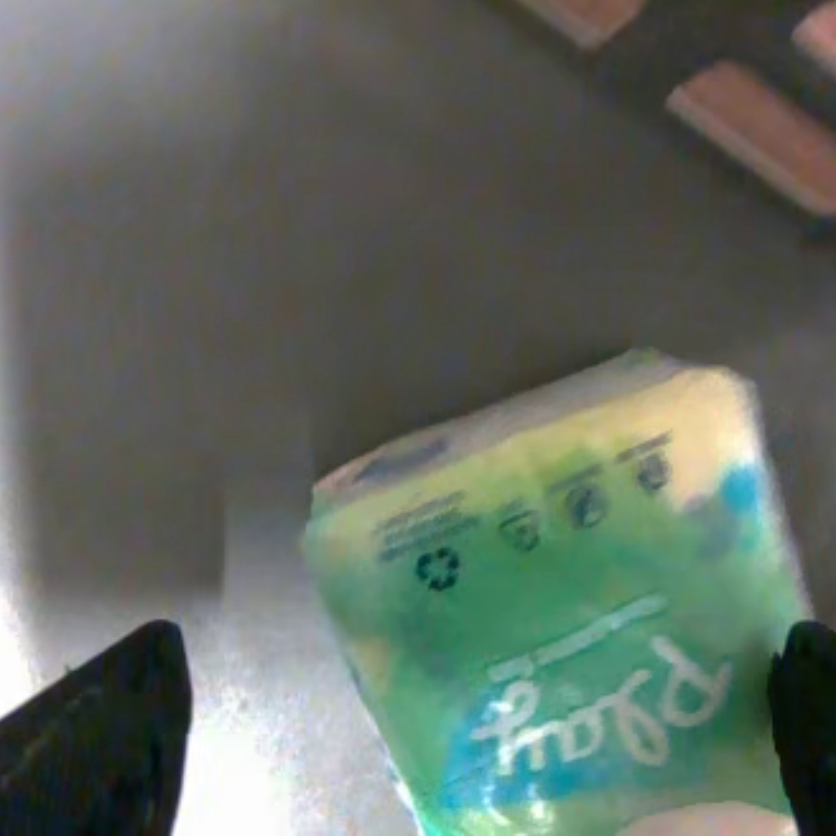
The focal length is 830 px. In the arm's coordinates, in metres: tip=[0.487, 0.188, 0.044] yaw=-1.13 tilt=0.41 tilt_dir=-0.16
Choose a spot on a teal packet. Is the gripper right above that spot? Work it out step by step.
Teal packet: pixel (551, 556)
Spot straight below the gripper: (465, 670)
Error right in the image ≈ 0.010 m
Error up in the image ≈ 0.013 m
Image right, in the arm's axes = (cos(yaw), sin(yaw)) = (cos(-1.13), sin(-1.13)) = (0.427, -0.904)
Image up, in the arm's axes = (-sin(yaw), cos(yaw)) = (0.904, 0.427)
Move = error right × image right + error up × image up = 0.010 × (0.427, -0.904) + 0.013 × (0.904, 0.427) = (0.016, -0.003) m
New position = tip + move = (0.487, 0.188) + (0.016, -0.003) = (0.503, 0.185) m
Distance to move = √(0.016² + (-0.003)²) = 0.016 m
Lined up (within 0.02 m)? 0.016 < 0.02, so yes
